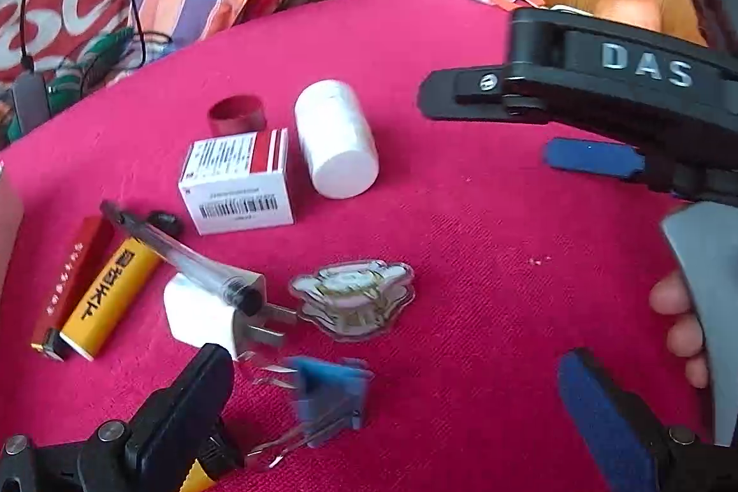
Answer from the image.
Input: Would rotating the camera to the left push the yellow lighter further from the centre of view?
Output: No
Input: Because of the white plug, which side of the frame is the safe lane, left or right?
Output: Right
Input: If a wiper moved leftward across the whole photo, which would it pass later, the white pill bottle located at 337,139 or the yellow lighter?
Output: The yellow lighter
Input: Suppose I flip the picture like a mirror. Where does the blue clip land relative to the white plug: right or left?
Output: Left
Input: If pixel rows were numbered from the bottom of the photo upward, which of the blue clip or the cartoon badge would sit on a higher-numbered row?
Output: The cartoon badge
